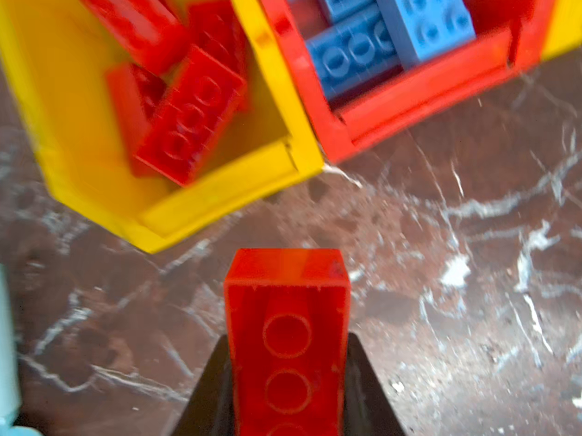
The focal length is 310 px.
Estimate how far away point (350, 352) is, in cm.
8.3
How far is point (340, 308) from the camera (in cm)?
7.5
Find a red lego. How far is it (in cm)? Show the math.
Position in the image: (287, 288)
Edge pixels: (229, 351), (346, 351)
Size in pixels = 346 - 229 = 117 px
Actual size ~ 2.9 cm
Distance from the camera = focal length * actual size / size in pixels = 310 * 2.9 / 117 = 7.7 cm
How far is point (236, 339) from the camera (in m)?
0.076
